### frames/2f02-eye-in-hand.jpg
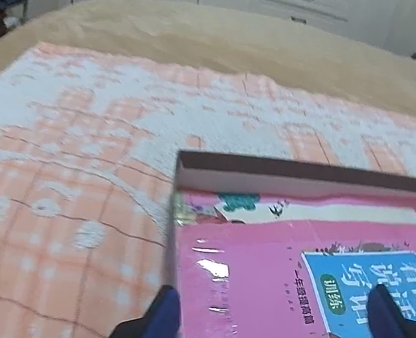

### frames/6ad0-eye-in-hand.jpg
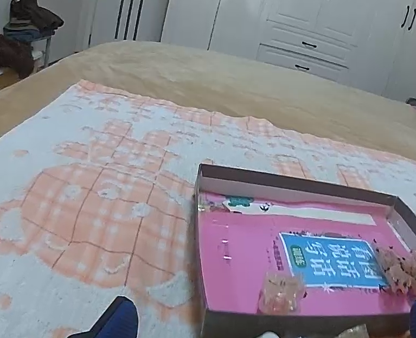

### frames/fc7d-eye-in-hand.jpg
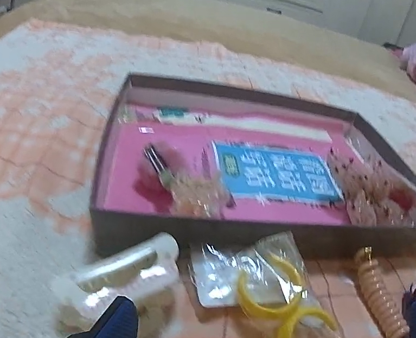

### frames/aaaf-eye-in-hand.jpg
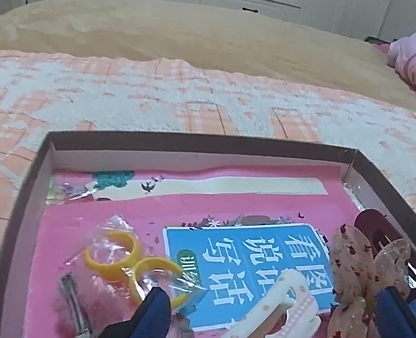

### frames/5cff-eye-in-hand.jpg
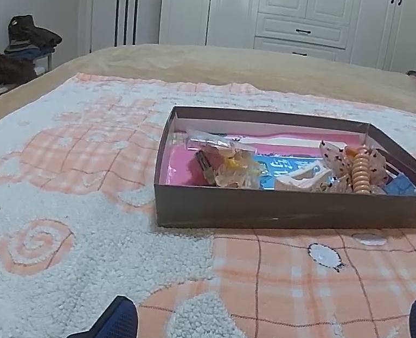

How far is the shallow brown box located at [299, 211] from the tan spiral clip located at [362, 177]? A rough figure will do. My estimate is 9 centimeters.
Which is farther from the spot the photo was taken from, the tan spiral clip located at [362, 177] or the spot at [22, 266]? The tan spiral clip located at [362, 177] is farther.
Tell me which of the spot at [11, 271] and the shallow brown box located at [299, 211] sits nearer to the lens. Looks like the spot at [11, 271].
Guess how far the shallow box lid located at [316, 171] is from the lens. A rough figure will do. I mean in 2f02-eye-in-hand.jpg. It's roughly 30 centimeters from the lens.
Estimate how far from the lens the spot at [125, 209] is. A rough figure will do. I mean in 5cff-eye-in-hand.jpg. It's about 30 centimeters away.
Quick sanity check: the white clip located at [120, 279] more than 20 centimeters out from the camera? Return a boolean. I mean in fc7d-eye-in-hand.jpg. False
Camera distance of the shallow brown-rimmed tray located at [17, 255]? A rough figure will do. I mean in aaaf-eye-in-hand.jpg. Maybe 17 centimeters.
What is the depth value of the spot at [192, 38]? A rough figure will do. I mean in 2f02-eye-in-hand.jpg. About 79 centimeters from the camera.
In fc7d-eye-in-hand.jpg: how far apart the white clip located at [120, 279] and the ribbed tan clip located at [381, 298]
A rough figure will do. Best guess: 17 centimeters.
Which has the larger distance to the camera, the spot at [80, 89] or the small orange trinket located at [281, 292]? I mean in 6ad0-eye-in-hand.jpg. The spot at [80, 89] is further.
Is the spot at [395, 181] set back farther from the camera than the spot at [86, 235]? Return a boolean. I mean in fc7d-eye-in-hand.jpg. True
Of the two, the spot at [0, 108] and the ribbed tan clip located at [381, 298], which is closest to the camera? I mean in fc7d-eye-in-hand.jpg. I'd say the ribbed tan clip located at [381, 298].
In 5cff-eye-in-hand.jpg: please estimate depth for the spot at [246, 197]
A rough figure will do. Roughly 27 centimeters from the viewpoint.
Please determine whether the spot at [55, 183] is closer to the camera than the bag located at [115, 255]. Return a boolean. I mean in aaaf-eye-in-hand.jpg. False
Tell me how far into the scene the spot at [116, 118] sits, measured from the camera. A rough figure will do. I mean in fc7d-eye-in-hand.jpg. The depth is 31 centimeters.
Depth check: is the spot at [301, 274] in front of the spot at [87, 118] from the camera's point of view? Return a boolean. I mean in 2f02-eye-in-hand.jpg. True
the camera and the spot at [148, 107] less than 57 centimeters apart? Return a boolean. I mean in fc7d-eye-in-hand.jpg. True
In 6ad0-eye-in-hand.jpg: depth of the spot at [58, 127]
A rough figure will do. I'd estimate 52 centimeters.
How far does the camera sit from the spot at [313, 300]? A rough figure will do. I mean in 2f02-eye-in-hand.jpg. That's 21 centimeters.
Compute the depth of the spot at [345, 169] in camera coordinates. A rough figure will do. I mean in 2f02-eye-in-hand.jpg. That's 30 centimeters.
